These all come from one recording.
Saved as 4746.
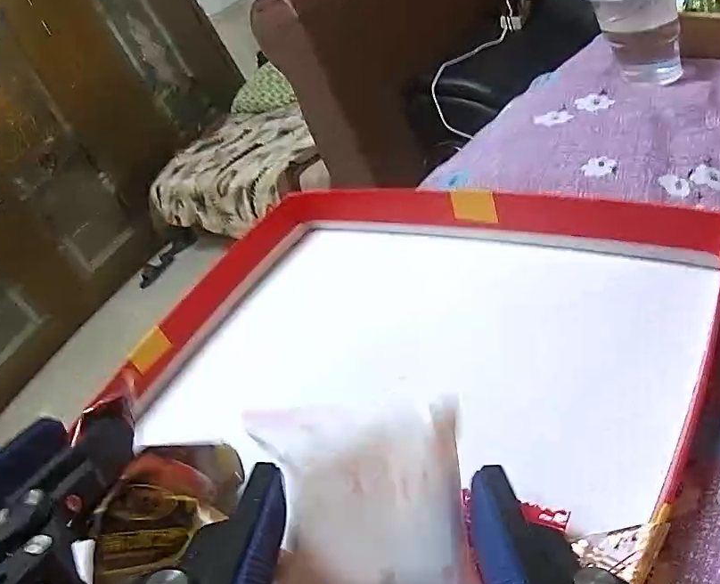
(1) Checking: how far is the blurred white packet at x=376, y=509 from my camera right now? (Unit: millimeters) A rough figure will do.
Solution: 109
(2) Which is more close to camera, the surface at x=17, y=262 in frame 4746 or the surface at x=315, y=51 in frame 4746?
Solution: surface at x=315, y=51 in frame 4746
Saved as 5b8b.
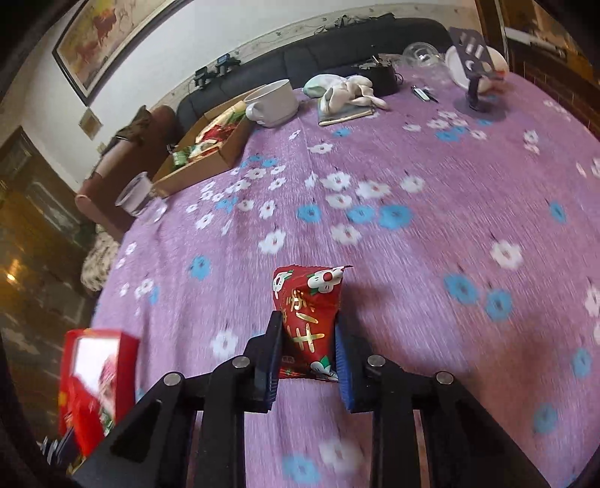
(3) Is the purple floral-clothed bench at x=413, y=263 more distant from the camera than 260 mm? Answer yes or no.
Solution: no
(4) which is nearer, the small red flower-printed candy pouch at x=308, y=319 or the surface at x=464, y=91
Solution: small red flower-printed candy pouch at x=308, y=319
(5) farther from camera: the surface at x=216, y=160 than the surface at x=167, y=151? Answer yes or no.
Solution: no
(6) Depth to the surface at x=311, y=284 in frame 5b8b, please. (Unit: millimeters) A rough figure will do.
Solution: 108
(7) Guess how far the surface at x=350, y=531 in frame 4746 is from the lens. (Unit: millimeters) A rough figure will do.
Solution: 107
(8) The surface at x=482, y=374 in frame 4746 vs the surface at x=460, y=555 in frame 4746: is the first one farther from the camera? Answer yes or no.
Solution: yes
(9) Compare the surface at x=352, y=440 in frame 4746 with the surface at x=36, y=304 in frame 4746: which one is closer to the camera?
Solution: surface at x=352, y=440 in frame 4746
